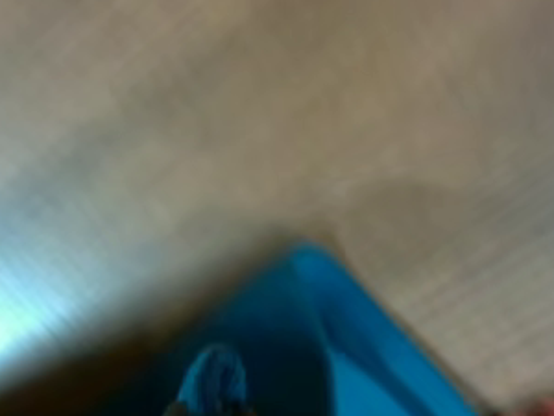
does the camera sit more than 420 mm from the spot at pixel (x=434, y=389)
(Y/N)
N
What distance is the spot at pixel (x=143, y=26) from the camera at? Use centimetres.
19.3
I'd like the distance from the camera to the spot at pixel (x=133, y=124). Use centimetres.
19.8
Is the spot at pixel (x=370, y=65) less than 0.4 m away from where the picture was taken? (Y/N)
Y
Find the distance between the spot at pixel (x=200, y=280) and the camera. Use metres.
0.203
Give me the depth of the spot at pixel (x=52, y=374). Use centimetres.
21.6
